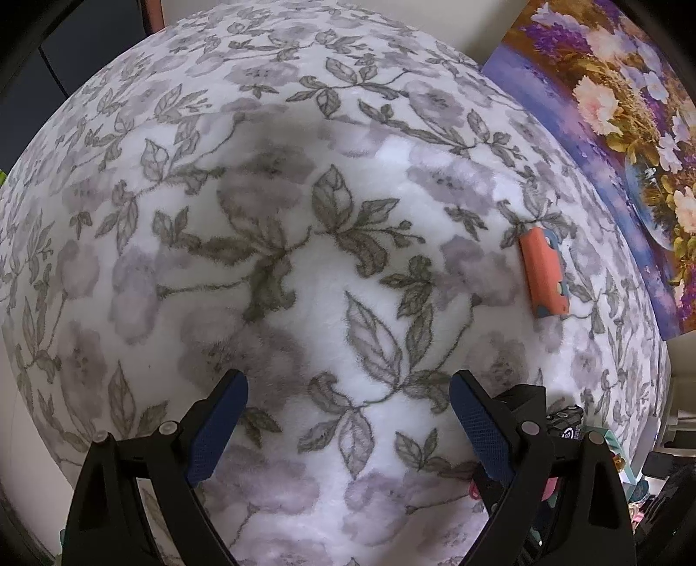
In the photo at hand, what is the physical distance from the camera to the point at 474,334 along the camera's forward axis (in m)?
0.161

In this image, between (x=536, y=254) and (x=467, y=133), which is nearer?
(x=536, y=254)

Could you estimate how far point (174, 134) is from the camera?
0.152 metres

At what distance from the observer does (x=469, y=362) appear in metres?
0.157

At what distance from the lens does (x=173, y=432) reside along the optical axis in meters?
0.065

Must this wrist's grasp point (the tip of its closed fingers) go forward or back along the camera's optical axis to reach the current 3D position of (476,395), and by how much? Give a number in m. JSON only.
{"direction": "back", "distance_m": 0.040}

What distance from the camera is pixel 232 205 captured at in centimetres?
15.2

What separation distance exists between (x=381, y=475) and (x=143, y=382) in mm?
157

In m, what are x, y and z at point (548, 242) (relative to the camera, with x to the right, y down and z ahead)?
(0.161, -0.045, 0.166)

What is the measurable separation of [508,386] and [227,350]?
18.7 centimetres

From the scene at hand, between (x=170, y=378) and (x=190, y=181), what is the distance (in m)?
0.130

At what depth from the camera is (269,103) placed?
172mm

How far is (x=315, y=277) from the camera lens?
0.152 m

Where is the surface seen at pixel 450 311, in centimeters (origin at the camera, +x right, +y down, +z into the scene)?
(6.6, 0.8, 16.1)

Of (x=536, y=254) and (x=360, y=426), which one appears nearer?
(x=360, y=426)

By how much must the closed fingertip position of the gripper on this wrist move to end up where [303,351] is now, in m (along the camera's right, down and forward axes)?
(-0.024, -0.006, 0.013)

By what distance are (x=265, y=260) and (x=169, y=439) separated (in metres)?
0.110

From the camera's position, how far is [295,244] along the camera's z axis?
0.154 meters

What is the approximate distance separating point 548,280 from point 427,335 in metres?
0.107

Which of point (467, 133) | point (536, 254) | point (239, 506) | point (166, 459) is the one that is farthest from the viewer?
point (467, 133)

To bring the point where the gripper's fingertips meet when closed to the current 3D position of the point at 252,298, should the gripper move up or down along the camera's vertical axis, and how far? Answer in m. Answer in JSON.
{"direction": "up", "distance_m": 0.035}

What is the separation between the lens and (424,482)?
13.9 cm

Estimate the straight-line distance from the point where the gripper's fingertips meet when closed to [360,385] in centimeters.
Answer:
2.2

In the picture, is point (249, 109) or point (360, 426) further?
point (249, 109)

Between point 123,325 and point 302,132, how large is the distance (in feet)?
0.600

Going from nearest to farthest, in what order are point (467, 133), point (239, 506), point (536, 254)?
point (239, 506)
point (536, 254)
point (467, 133)

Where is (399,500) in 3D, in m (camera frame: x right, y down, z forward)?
(0.034, 0.130, 0.134)
